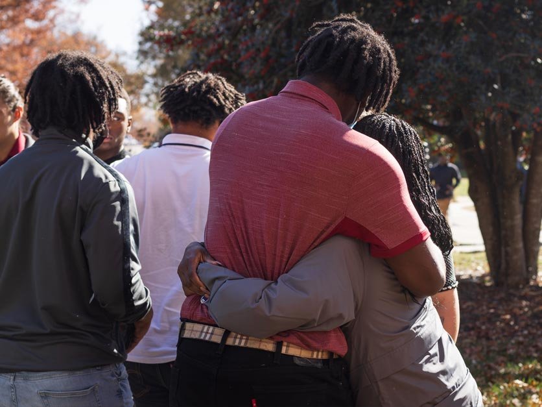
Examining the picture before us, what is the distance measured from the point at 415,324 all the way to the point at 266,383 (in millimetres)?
553

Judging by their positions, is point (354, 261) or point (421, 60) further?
point (421, 60)

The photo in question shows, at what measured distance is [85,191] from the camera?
90.4 inches

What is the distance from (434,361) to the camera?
7.20 feet

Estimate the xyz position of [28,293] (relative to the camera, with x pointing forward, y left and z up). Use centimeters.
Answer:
(232, 85, -32)

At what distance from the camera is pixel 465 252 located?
44.2ft

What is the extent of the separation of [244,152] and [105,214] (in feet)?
1.79

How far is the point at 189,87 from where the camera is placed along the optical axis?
3.34m

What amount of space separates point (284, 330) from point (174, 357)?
117 centimetres

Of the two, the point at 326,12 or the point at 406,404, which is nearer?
the point at 406,404

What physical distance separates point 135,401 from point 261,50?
4.89 m

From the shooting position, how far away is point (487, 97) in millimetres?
6453

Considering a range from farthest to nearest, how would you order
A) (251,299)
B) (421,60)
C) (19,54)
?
1. (19,54)
2. (421,60)
3. (251,299)

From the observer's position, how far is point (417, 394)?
2.14 meters

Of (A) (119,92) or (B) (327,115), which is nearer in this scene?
(B) (327,115)

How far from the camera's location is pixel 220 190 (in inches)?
87.9

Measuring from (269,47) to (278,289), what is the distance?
18.0 ft

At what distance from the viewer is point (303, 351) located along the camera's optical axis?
2076 millimetres

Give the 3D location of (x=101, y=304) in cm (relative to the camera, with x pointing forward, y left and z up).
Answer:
(234, 60, -36)

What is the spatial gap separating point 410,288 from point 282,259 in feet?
1.43

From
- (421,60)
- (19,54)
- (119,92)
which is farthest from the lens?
(19,54)

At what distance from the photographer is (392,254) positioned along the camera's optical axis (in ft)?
6.79

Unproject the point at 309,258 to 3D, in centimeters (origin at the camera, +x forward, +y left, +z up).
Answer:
(206, -12, -17)
